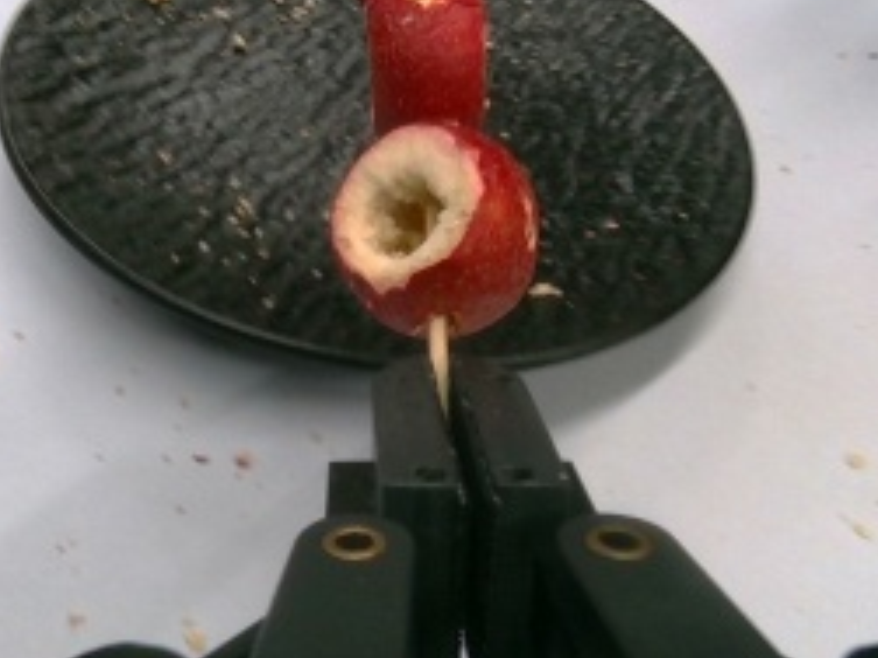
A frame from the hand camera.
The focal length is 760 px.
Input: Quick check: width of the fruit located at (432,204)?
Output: approx. 27mm
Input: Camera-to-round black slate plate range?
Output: approx. 211mm
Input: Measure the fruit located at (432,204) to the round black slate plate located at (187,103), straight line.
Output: approx. 137mm
